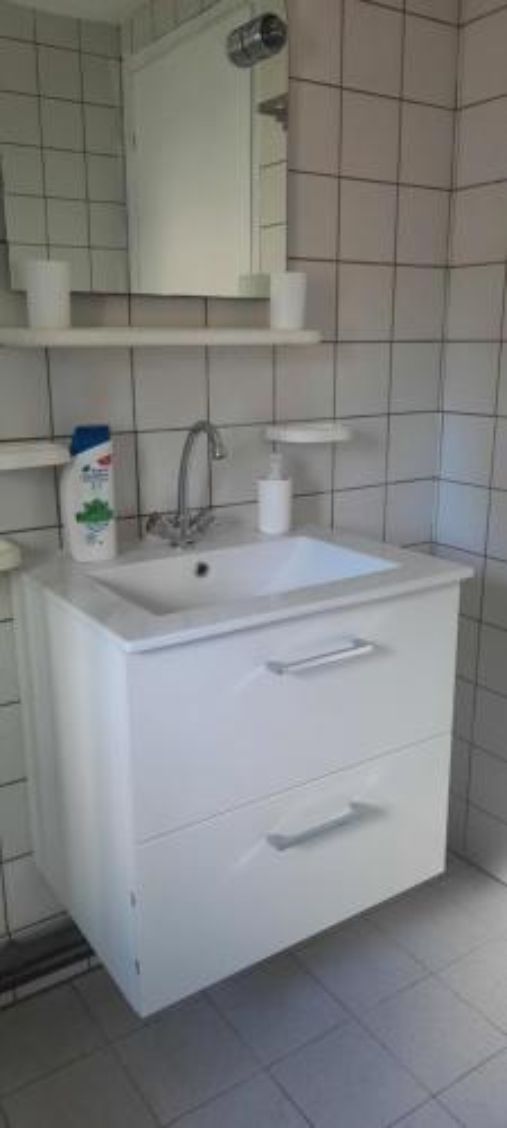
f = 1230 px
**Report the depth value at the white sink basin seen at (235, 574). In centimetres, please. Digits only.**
223.8

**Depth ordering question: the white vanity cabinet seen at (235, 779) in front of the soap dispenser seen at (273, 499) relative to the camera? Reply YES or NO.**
YES

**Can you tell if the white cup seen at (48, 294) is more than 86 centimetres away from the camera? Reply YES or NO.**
YES

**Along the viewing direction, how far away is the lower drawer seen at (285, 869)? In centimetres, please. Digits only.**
197.2

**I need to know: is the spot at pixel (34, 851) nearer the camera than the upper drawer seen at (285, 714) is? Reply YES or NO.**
NO

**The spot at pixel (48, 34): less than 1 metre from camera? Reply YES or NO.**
NO

